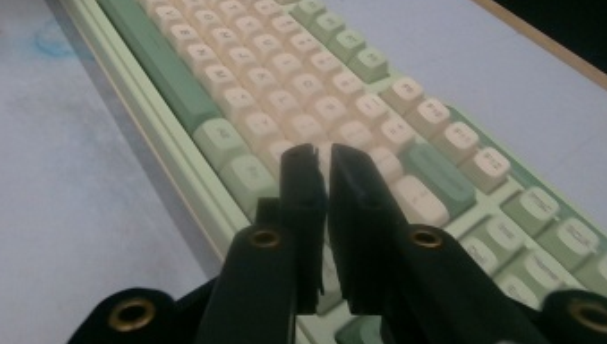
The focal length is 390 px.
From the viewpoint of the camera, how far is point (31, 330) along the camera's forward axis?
0.414 ft

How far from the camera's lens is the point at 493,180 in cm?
18.2

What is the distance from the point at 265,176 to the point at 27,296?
9.4 centimetres

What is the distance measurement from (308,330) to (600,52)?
1725 mm

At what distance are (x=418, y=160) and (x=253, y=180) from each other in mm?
77

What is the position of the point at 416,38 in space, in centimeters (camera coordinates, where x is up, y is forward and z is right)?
(11.5, 33.6, 9.7)

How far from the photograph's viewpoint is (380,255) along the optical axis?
78 mm

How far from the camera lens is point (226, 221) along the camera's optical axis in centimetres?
15.0

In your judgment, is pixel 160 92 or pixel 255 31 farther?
pixel 255 31

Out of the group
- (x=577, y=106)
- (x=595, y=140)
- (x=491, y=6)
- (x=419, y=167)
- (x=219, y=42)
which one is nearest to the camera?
(x=419, y=167)

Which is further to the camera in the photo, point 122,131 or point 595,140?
point 595,140

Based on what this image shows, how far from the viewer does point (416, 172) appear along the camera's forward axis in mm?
178

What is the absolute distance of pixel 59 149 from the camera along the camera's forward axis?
0.567 ft

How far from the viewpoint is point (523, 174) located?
0.198 metres

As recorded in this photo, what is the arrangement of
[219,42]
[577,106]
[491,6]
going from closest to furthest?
[219,42] < [577,106] < [491,6]

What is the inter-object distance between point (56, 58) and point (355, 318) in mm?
205

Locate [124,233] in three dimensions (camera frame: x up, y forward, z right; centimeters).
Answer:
(-2.5, 15.6, -7.3)

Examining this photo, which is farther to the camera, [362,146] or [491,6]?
[491,6]

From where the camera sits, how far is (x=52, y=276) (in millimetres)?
138

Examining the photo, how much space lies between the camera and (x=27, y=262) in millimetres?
139

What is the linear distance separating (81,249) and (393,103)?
16.1 cm

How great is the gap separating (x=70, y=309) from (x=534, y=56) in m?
0.414

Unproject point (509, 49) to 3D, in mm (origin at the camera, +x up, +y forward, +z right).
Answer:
(115, 368, 193)
